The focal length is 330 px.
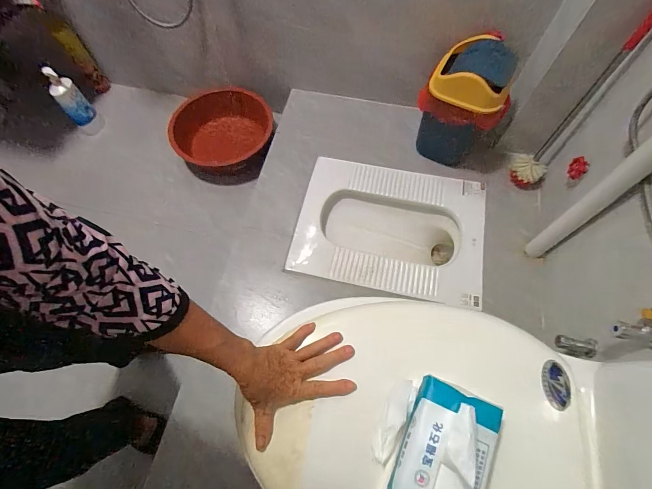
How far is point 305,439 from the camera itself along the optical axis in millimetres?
432

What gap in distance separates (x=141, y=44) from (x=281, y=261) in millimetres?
1084

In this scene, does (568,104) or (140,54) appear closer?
(568,104)

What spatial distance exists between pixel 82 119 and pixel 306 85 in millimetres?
918

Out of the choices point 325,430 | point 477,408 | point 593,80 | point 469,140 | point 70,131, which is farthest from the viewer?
point 70,131

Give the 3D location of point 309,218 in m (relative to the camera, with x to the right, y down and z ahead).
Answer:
(-0.053, -0.086, 1.080)

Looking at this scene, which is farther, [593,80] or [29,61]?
[29,61]

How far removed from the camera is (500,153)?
1.111 meters

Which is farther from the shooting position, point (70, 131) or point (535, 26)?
point (70, 131)

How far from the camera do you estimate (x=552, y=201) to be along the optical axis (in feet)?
3.374

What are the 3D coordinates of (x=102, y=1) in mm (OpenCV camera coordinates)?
(-791, -859, 1168)

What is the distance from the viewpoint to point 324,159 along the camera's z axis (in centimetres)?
118.1

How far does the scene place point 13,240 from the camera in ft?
0.737

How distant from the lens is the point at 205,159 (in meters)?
1.294

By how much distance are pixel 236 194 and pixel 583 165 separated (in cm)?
106.9

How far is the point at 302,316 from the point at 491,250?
813mm

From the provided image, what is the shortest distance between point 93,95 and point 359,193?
127.0cm

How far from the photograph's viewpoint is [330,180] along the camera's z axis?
3.782ft

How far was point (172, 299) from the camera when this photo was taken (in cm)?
32.8

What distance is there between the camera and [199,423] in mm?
901

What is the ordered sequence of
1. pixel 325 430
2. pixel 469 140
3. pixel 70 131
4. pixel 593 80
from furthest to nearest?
pixel 70 131, pixel 469 140, pixel 593 80, pixel 325 430

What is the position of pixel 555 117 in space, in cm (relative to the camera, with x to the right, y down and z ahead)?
(68.1, -38.0, 98.3)

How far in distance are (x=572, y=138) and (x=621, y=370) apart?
0.773 m
